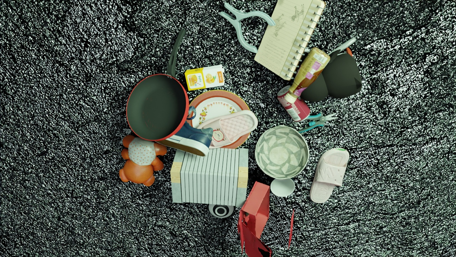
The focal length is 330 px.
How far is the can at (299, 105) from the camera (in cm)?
105.8
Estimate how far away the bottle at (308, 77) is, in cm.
92.9
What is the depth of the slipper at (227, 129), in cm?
108.9
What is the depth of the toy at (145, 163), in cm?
117.1
